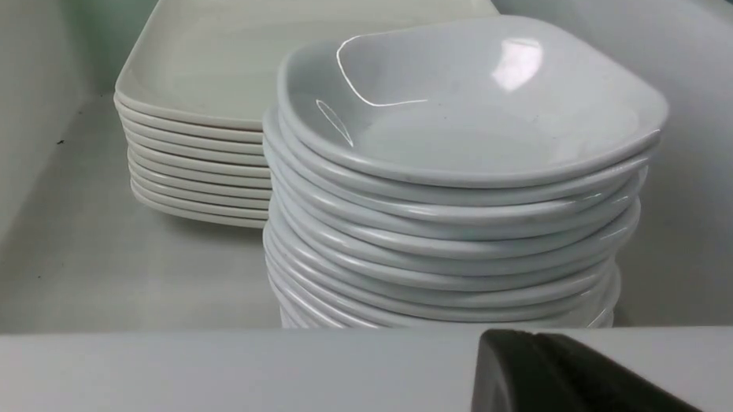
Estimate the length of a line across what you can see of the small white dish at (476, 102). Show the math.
True size: about 12.0 cm
Edge pixels: (288, 126), (649, 86)
Size in pixels = sqrt((649 - 288)^2 + (126 - 86)^2) = 363 px
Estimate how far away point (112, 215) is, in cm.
43.3
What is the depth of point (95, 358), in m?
0.14
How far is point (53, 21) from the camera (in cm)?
53.4
